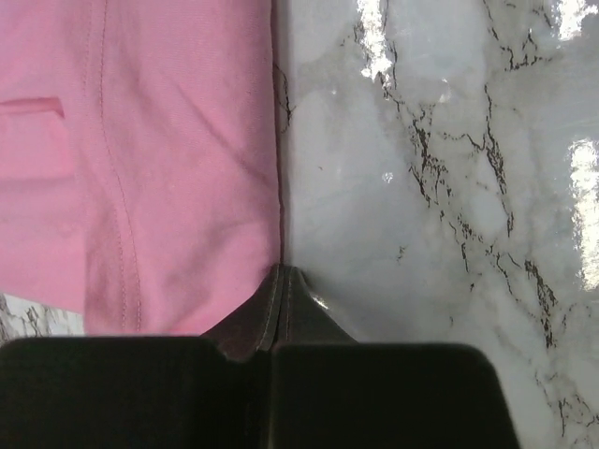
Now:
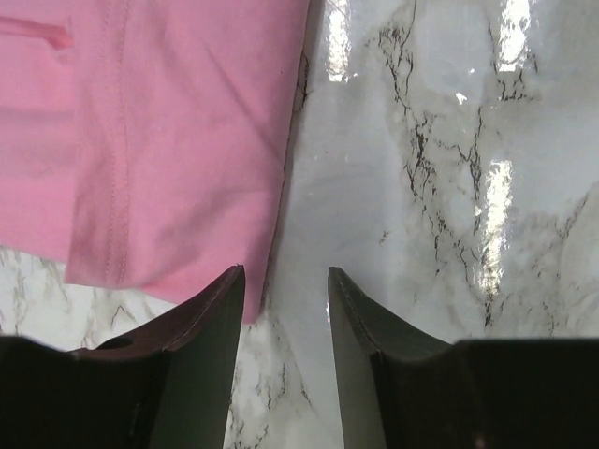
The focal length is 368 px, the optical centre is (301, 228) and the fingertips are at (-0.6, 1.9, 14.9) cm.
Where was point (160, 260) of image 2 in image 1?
[172, 306]
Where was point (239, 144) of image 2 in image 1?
[221, 176]
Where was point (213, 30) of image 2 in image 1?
[179, 66]
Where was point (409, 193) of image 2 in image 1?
[420, 198]
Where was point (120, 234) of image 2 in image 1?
[131, 284]
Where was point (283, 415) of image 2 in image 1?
out of view
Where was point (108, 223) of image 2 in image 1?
[119, 274]
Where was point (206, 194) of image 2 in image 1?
[200, 232]
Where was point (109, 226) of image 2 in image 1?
[121, 278]
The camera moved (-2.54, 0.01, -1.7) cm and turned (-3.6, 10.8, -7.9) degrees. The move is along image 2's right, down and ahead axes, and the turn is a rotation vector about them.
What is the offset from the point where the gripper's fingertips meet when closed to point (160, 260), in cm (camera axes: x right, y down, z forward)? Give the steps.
Same point in image 1: (172, 306)
Lens distortion: small
Corrected for the turn = (172, 306) rotated by (3.6, -10.8, 7.9) degrees = (80, 263)
Disparity in x = 80 - 160 = -80 px
Pixels from centre = 80 - 301 = -221 px
Depth = (focal length * move right - pixels from centre * move ahead) / disparity = (368 * (-2.54) - (-221) * (-1.7)) / (-80) = (-934.72 - 375.7) / (-80) = -1310.42 / (-80) = 16.4 cm
Right of the camera = (x - centre x) * depth / focal length = (160 - 301) * 16.4 / 368 = -6.3 cm
Down from the camera = (y - centre y) * depth / focal length = (260 - 228) * 16.4 / 368 = 1.4 cm
From the fingertips = (right, down, depth) - fingertips = (-6.3, 1.4, 16.4) - (-0.6, 1.9, 14.9) = (-5.7, -0.5, 1.5) cm
Between the fingers? no
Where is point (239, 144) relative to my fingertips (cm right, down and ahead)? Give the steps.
Same point in image 1: (221, 176)
Lens distortion: small
Corrected for the turn = (221, 176) rotated by (3.6, -10.8, 7.9) degrees = (153, 132)
Disparity in x = 153 - 239 = -86 px
Pixels from centre = 153 - 301 = -148 px
Depth = (focal length * move right - pixels from centre * move ahead) / disparity = (368 * (-2.54) - (-148) * (-1.7)) / (-86) = (-934.72 - 251.6) / (-86) = -1186.32 / (-86) = 13.8 cm
Right of the camera = (x - centre x) * depth / focal length = (239 - 301) * 13.8 / 368 = -2.3 cm
Down from the camera = (y - centre y) * depth / focal length = (144 - 228) * 13.8 / 368 = -3.1 cm
From the fingertips = (right, down, depth) - fingertips = (-2.3, -3.1, 13.8) - (-0.6, 1.9, 14.9) = (-1.7, -5.0, -1.1) cm
Between the fingers? no
